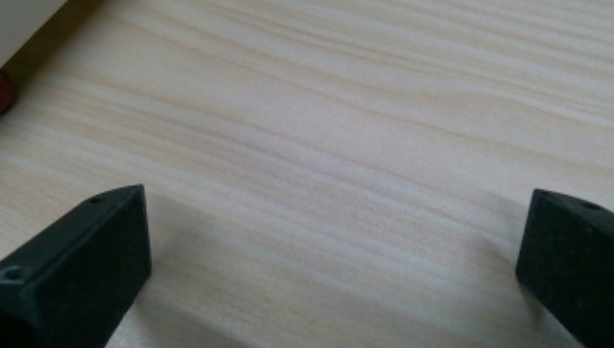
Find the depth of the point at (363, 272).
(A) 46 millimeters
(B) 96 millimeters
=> (B)
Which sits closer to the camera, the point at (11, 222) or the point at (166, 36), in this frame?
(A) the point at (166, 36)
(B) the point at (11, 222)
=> (B)
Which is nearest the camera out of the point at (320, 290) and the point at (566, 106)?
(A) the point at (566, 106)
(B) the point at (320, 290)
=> (B)
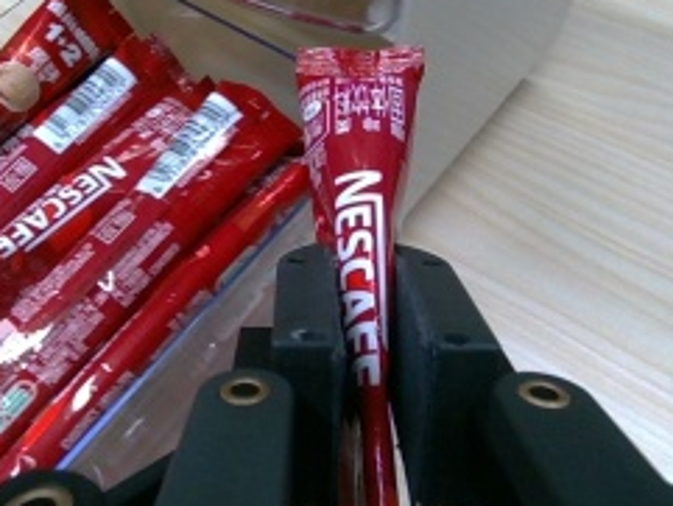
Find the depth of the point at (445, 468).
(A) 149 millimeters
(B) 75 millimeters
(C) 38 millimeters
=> (B)
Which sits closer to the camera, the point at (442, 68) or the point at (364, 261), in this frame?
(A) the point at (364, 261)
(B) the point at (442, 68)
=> (A)
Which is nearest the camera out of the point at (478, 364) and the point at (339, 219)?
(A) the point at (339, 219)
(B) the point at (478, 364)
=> (B)
